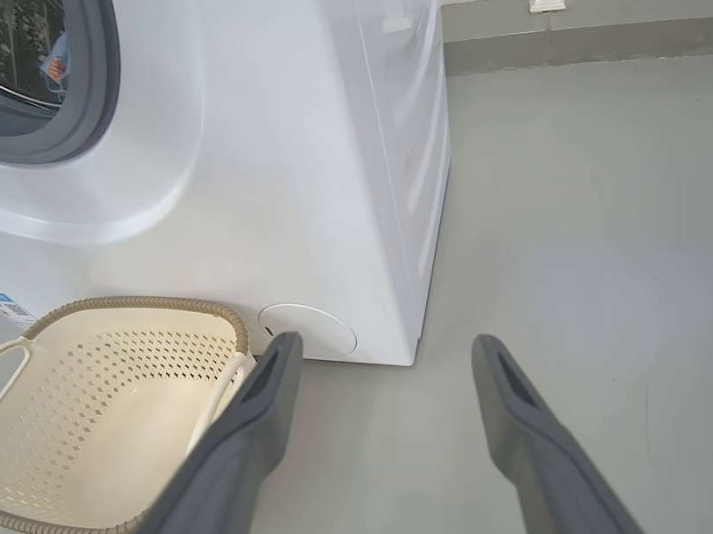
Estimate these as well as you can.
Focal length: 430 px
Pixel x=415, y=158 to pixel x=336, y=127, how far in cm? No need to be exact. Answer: About 18 cm
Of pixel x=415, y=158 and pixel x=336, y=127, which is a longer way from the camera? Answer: Pixel x=415, y=158
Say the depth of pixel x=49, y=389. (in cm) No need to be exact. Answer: About 47 cm
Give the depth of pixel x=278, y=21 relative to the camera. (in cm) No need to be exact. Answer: About 22 cm
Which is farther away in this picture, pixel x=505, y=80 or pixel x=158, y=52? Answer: Pixel x=505, y=80
